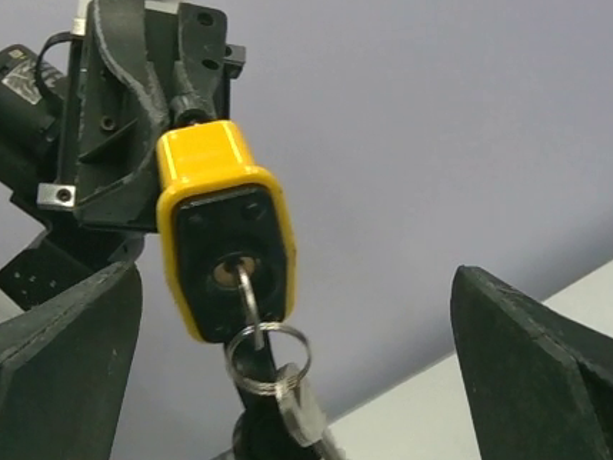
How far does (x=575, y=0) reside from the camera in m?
0.79

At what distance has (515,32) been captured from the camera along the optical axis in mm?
782

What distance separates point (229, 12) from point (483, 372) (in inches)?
24.80

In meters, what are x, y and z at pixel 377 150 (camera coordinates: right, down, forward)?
(0.091, -0.101, 0.785)

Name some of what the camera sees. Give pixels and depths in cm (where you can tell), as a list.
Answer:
- ring (267, 355)
- padlock (225, 226): 13.7 cm
- spare key (312, 426)

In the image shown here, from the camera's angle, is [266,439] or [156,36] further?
[156,36]

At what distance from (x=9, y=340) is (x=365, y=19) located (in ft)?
2.27

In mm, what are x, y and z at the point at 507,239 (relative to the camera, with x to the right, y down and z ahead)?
(287, 12, 883)

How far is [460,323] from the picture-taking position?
0.465 feet

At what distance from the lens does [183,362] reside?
0.81 metres

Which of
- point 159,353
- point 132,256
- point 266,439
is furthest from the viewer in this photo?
point 159,353

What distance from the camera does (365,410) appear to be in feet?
2.77

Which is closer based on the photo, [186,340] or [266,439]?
[266,439]

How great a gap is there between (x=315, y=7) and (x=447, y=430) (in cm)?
52.6

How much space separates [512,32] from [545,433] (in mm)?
777

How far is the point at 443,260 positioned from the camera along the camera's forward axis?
86.4 cm

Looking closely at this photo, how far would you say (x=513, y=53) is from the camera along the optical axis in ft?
2.59

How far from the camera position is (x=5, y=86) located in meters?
0.32
